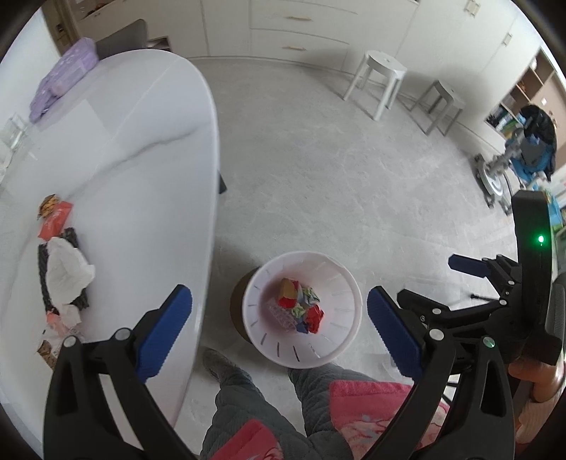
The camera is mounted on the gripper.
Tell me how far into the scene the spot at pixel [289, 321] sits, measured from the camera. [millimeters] Roughly 593 mm
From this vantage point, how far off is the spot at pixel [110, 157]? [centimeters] Roughly 25.2 cm
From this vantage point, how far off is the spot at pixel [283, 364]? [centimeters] Roughly 37.0 cm
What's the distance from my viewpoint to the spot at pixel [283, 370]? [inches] Roughly 32.2 in
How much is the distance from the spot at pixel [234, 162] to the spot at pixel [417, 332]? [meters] Roughly 1.165 m
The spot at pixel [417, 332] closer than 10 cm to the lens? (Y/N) Y
